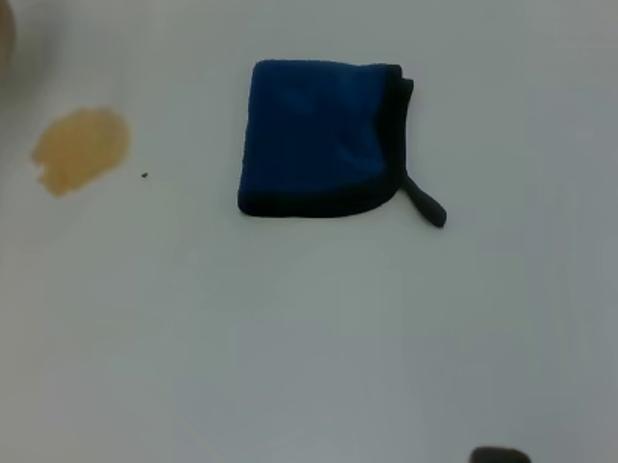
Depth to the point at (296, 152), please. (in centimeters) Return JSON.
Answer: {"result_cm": 59.3}
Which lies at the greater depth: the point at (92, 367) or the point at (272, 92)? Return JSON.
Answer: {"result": "point at (272, 92)"}
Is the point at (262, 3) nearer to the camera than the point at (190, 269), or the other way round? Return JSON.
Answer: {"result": "point at (190, 269)"}
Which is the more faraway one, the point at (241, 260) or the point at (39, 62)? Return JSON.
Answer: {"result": "point at (39, 62)"}
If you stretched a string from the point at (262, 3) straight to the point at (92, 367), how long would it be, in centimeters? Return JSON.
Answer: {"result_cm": 30.4}
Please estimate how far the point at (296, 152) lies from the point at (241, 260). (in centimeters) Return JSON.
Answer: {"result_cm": 8.4}
